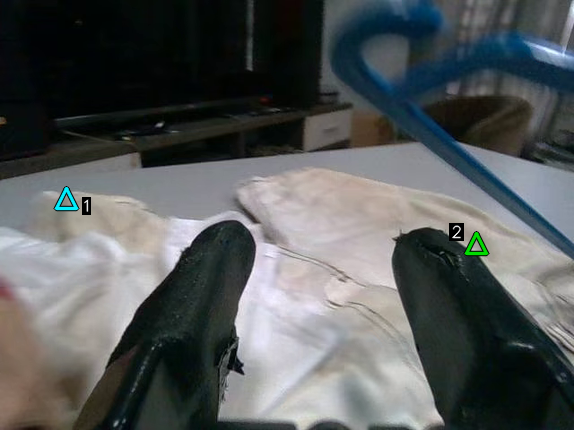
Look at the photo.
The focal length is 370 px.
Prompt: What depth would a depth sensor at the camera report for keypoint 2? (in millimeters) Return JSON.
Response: {"result_mm": 437}

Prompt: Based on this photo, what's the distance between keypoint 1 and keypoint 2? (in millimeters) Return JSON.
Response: {"result_mm": 464}

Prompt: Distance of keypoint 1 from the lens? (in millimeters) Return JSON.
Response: {"result_mm": 386}

